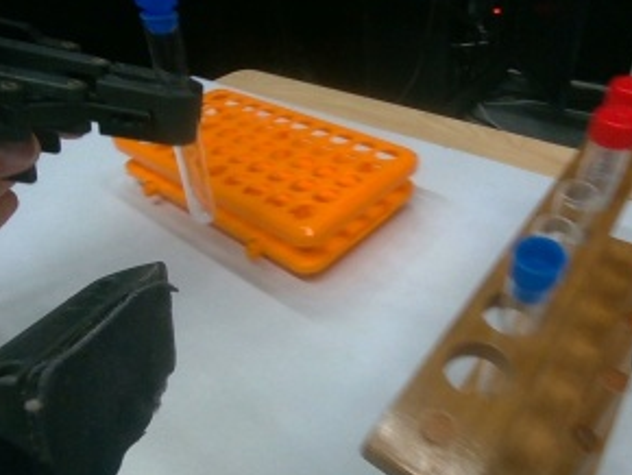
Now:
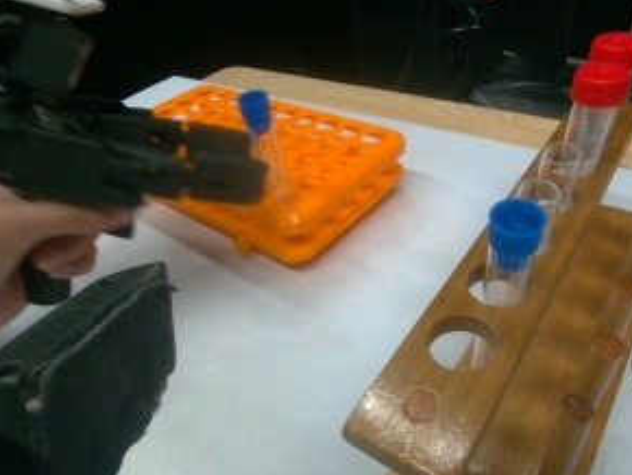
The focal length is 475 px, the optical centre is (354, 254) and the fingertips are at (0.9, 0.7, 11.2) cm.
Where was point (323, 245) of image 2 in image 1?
[334, 257]
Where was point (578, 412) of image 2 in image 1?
[585, 443]
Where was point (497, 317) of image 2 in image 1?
[512, 346]
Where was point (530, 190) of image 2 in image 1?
[546, 225]
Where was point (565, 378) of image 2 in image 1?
[564, 403]
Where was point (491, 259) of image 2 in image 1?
[511, 291]
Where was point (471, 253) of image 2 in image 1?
[487, 281]
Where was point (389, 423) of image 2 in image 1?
[407, 445]
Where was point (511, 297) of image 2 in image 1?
[525, 327]
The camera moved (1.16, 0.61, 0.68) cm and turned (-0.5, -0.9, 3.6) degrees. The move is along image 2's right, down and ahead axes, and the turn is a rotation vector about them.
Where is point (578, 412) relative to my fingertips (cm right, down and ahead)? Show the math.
In image 1: (585, 443)
Lens distortion: small
With the camera's turn undone = (585, 443) rotated by (0.5, 0.9, -3.6) degrees = (605, 425)
Parallax in x = 605 - 578 = 27 px
Pixels from centre = 605 - 354 = 251 px
Depth = (focal length * move right - pixels from centre * move ahead) / parallax = (475 * 1.16 - 251 * 0.68) / 27 = (551 - 170.68) / 27 = 380.32 / 27 = 14.1 cm
Right of the camera = (x - centre x) * depth / focal length = (578 - 354) * 14.1 / 475 = 6.6 cm
Down from the camera = (y - centre y) * depth / focal length = (412 - 254) * 14.1 / 475 = 4.7 cm
Offset = (right, down, depth) - fingertips = (6.6, 4.7, 14.1) - (0.9, 0.7, 11.2) = (5.7, 4.0, 2.9) cm
Between the fingers? no
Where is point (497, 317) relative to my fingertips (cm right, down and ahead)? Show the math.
In image 1: (512, 346)
Lens distortion: small
With the camera's turn undone = (512, 346) rotated by (0.5, 0.9, -3.6) degrees = (525, 332)
Parallax in x = 525 - 497 = 28 px
Pixels from centre = 525 - 354 = 171 px
Depth = (focal length * move right - pixels from centre * move ahead) / parallax = (475 * 1.16 - 171 * 0.68) / 28 = (551 - 116.28) / 28 = 434.72 / 28 = 15.5 cm
Right of the camera = (x - centre x) * depth / focal length = (497 - 354) * 15.5 / 475 = 4.7 cm
Down from the camera = (y - centre y) * depth / focal length = (317 - 254) * 15.5 / 475 = 2.1 cm
Offset = (right, down, depth) - fingertips = (4.7, 2.1, 15.5) - (0.9, 0.7, 11.2) = (3.8, 1.4, 4.3) cm
Between the fingers? no
